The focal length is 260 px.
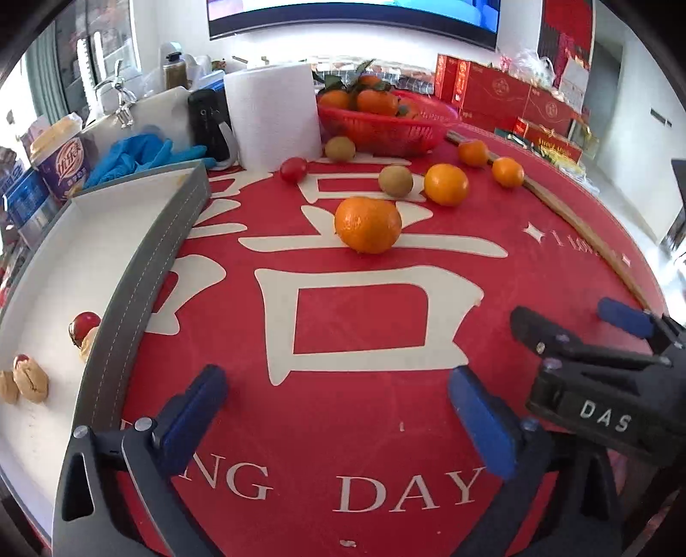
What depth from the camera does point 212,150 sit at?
8.85 inches

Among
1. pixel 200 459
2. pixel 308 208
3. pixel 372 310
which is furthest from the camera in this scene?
pixel 308 208

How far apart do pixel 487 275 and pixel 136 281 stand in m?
0.210

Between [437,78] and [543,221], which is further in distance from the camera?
[437,78]

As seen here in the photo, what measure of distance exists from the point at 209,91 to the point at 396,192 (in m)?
0.205

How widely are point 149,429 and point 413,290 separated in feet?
0.455

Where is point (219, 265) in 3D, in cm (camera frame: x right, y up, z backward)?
(-7.4, 1.7, -15.4)

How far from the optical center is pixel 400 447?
0.095 m

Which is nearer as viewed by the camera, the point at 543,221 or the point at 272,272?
the point at 272,272

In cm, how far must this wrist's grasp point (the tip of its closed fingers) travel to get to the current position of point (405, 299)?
5.0

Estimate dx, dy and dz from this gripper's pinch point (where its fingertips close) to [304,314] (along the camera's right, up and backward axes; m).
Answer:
(-0.016, 0.024, -0.003)

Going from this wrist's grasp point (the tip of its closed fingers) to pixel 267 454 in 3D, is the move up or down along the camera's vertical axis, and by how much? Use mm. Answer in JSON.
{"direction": "down", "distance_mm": 33}

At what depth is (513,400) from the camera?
0.103 m

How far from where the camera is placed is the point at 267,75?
0.484 feet

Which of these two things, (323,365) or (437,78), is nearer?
(323,365)

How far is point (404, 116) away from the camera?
0.237 m

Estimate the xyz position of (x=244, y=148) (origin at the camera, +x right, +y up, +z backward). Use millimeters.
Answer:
(-84, 132, -204)

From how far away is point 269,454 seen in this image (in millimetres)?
93

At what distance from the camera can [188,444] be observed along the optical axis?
6.6cm

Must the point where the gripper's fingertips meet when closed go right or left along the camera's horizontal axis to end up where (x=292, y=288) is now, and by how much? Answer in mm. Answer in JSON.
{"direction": "left", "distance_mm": 24}

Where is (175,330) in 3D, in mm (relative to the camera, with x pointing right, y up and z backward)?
(-89, -21, -126)

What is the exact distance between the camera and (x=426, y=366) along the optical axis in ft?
0.383

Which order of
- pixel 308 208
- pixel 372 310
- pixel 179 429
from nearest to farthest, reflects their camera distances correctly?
pixel 179 429 → pixel 372 310 → pixel 308 208

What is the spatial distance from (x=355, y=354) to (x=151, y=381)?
0.108 metres

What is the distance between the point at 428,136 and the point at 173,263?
0.245m

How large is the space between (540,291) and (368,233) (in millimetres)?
128

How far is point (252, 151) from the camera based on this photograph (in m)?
0.205
